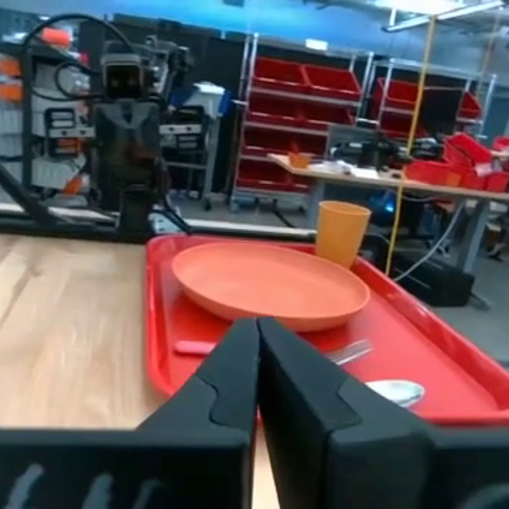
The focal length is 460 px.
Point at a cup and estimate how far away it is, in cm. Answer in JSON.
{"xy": [342, 221], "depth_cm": 68.0}
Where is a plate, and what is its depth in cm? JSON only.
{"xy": [245, 280], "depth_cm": 62.1}
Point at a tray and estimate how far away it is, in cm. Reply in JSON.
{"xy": [478, 396], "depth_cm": 43.2}
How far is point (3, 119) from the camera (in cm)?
248.6
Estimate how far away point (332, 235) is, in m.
0.69
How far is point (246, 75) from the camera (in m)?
4.28
